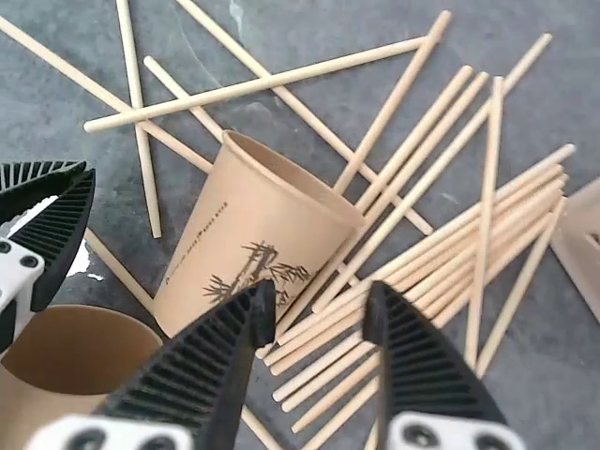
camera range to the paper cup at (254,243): 16.4 cm
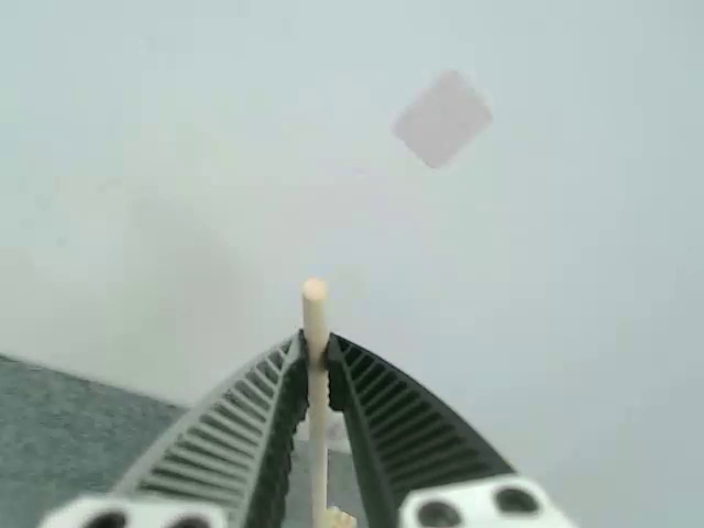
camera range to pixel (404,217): 42.5 cm
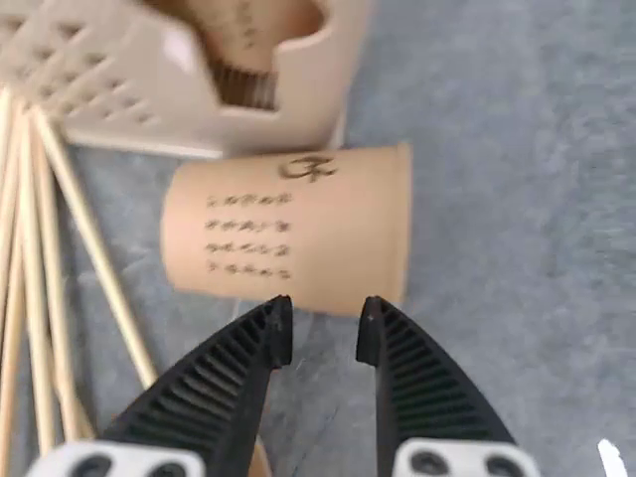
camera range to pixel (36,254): 21.0 cm
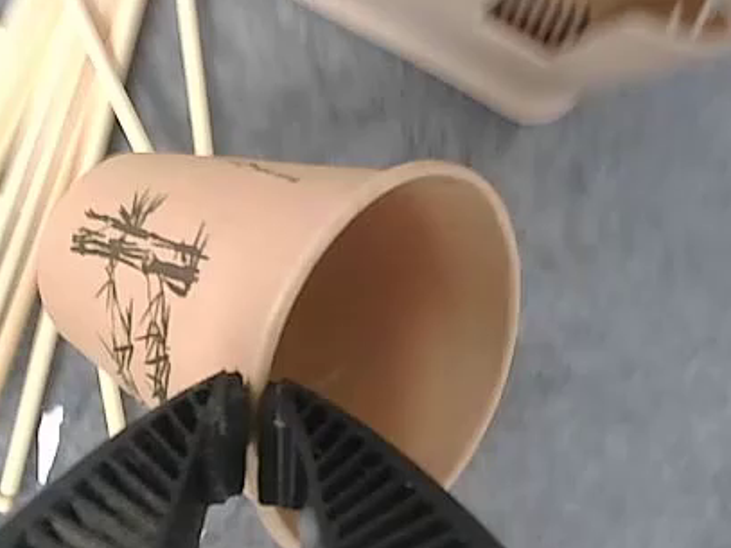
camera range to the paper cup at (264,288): 13.9 cm
